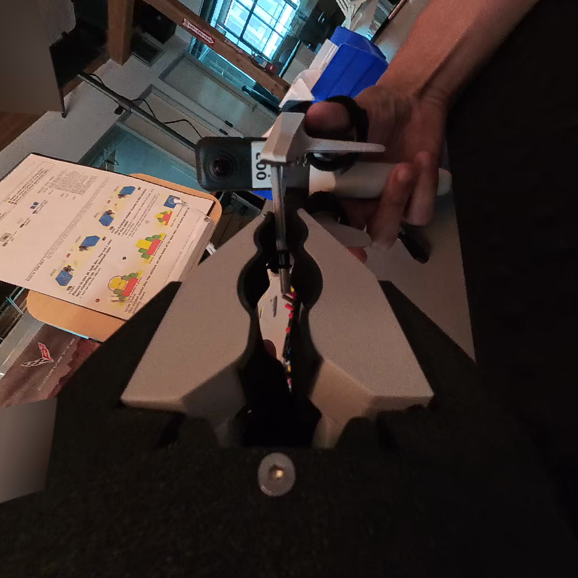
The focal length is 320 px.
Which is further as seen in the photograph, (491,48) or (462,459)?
(491,48)

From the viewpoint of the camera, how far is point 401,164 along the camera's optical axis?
19.7 cm

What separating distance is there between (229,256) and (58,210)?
673mm

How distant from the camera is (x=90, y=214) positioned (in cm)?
60.0

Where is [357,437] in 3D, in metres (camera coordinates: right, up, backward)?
(0.012, -0.026, -0.061)

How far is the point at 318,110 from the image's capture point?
0.17 meters

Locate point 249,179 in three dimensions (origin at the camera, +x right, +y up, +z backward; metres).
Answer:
(-0.034, 0.097, -0.266)

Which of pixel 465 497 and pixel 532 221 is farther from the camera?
pixel 532 221

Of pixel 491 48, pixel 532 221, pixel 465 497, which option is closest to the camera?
pixel 465 497

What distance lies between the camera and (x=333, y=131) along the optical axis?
0.580ft

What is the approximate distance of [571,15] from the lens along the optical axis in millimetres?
176

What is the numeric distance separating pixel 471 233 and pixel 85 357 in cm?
48.4

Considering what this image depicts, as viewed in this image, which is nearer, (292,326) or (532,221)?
(532,221)

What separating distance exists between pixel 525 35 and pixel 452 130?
7.0 centimetres

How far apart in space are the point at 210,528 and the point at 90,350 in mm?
486

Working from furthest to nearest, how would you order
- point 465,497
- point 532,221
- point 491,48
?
1. point 491,48
2. point 532,221
3. point 465,497

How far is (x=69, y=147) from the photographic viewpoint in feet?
12.35

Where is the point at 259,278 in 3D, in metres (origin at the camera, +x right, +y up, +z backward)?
(-0.010, 0.004, -0.103)

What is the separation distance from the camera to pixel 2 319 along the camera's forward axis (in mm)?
3664

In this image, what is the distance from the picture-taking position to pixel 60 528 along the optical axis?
0.155 feet

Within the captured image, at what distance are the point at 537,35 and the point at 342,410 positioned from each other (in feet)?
0.89

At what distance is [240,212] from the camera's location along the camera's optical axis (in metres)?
4.59

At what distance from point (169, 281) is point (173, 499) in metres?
0.55
